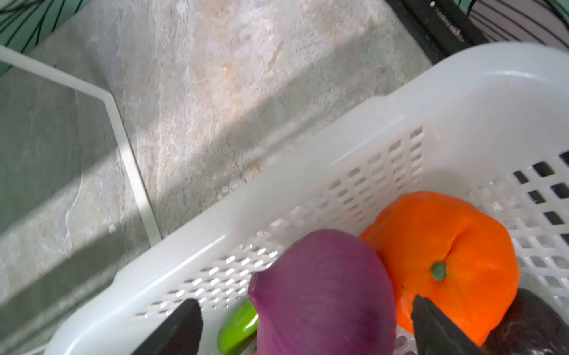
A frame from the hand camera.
Q: The purple onion at (324, 317) is how far from the camera?
A: 10.0 cm
Q: Determine whether the white basket at (324, 156) or pixel (119, 167) is closer to the camera.
A: The white basket at (324, 156)
Q: Depth estimate for pixel (311, 94), please.
A: 22.0 cm
Q: Please report the distance between the lens and pixel (235, 329).
A: 19.1 cm
Q: Under 10 cm from the camera, pixel (395, 31)?
A: No
